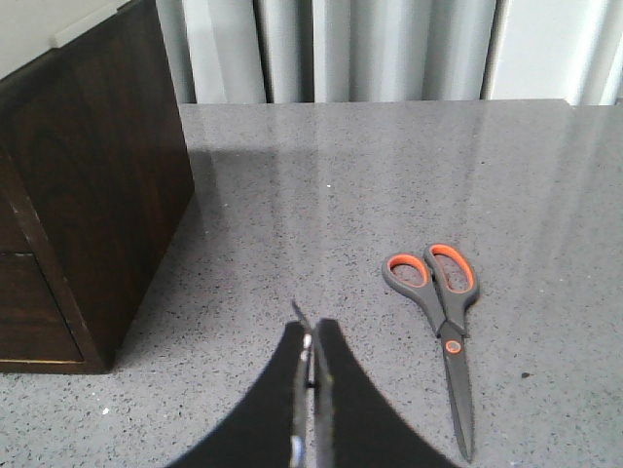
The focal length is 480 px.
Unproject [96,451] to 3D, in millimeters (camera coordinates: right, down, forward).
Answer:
(-138, 144, 303)

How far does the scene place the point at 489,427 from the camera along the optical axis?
1.010ft

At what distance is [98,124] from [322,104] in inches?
17.71

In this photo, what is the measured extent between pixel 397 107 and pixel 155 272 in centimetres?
44.3

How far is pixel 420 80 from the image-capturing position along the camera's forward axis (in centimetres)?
73.3

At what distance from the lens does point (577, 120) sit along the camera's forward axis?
25.59 inches

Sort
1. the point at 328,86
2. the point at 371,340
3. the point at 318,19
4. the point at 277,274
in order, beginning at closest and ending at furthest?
1. the point at 371,340
2. the point at 277,274
3. the point at 318,19
4. the point at 328,86

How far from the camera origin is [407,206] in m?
0.508

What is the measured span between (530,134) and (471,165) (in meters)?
0.117

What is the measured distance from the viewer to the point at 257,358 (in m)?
0.356

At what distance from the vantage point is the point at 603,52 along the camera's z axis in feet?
2.151

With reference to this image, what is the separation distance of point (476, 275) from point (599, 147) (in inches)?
11.95

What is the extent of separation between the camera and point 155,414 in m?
0.322

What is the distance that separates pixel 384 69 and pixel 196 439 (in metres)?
0.581

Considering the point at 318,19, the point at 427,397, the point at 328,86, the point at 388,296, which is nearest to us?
the point at 427,397

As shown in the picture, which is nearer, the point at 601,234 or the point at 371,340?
the point at 371,340

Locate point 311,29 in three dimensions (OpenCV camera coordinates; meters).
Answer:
(-0.006, -0.279, 0.691)

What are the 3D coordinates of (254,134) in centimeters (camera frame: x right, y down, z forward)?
(-8.4, -12.4, 66.0)

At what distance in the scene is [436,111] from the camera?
0.696 meters

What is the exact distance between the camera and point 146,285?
1.358 ft

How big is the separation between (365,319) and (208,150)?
1.140 feet

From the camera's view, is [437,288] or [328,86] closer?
[437,288]
